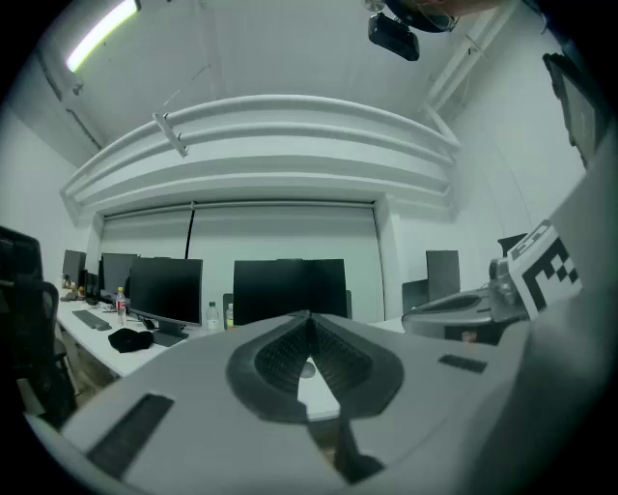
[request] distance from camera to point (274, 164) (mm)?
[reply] About 1060 mm.
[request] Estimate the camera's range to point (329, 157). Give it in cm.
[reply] Approximately 102.4 cm.
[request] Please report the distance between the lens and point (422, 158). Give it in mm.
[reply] Maybe 926 mm.
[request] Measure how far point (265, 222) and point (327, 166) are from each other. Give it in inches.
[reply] Roughly 27.5 in.
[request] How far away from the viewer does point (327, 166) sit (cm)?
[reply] Point (327, 166) sits about 111.0 cm away.
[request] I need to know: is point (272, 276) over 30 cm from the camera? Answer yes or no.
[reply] yes
